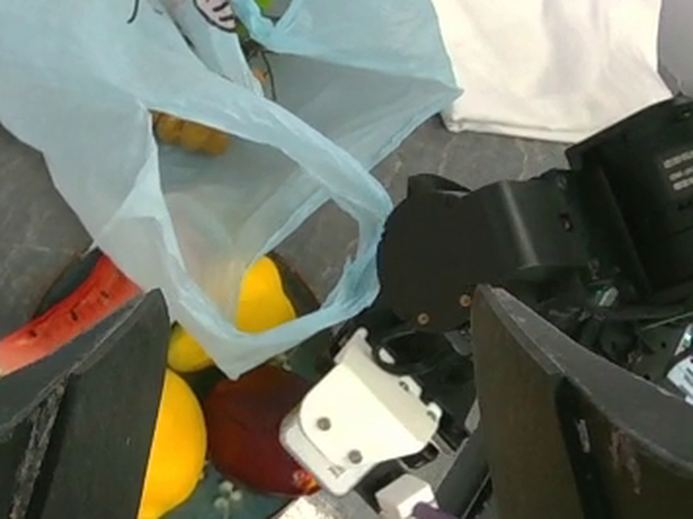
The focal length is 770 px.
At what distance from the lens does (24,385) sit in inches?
3.78

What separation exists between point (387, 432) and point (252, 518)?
0.623 ft

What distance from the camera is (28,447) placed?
0.269 feet

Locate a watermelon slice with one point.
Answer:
[73, 315]

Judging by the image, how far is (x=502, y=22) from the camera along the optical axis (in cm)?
73.7

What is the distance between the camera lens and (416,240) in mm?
303

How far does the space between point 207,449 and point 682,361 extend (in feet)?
1.51

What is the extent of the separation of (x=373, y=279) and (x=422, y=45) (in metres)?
0.23

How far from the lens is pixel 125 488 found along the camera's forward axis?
12.1 centimetres

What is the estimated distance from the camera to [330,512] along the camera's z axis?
0.53 m

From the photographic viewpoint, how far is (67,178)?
40.5cm

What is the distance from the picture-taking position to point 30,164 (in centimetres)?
52.2

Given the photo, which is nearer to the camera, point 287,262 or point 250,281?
point 250,281

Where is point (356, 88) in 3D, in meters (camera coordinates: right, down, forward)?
(0.006, -0.115, 0.509)

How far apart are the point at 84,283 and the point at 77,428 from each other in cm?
39.3

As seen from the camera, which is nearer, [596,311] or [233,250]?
[596,311]

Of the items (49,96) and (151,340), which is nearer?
(151,340)

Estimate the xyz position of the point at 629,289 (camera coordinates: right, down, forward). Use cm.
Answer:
(11.1, 1.2, 30.5)
